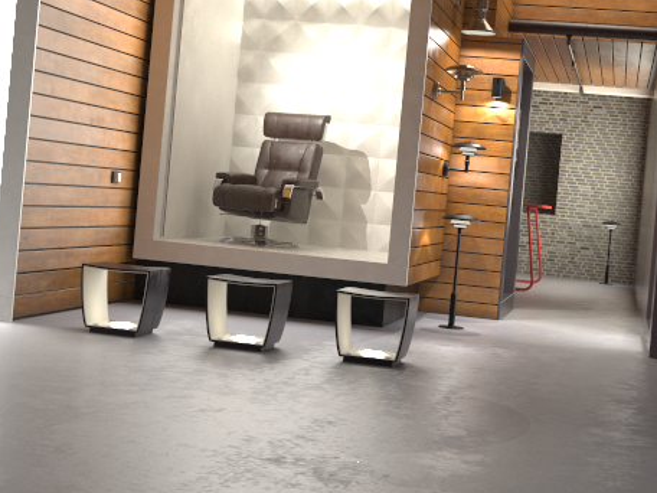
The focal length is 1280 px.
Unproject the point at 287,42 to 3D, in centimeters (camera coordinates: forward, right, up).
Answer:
(1071, -34, 172)

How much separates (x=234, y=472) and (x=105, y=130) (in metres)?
4.87

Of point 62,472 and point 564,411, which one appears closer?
point 62,472

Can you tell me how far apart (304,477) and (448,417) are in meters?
1.51

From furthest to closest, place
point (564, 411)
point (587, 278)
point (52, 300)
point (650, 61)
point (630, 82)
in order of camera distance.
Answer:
point (587, 278) → point (630, 82) → point (650, 61) → point (52, 300) → point (564, 411)

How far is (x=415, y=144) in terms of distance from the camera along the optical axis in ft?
28.9

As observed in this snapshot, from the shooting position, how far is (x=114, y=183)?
891 centimetres

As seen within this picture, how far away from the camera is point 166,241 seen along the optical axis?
9.22 metres

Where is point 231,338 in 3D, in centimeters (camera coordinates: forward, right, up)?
(737, -56, -52)

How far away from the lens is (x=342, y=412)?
547 cm

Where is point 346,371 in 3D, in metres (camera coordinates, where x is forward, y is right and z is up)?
(6.74, 0.10, -0.65)

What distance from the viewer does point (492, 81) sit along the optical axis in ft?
34.1

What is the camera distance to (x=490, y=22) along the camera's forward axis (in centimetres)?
1038

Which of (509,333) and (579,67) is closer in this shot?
(509,333)

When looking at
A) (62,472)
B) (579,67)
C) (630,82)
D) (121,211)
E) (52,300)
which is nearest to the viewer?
(62,472)

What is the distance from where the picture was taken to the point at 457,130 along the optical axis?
412 inches

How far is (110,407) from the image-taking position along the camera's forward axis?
16.9 feet

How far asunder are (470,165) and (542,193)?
876cm

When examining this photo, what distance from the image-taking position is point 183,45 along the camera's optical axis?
31.0 feet

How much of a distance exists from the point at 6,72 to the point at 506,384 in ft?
11.3

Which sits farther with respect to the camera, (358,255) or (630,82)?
(630,82)

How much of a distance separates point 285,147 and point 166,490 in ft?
21.6

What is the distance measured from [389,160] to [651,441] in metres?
5.44
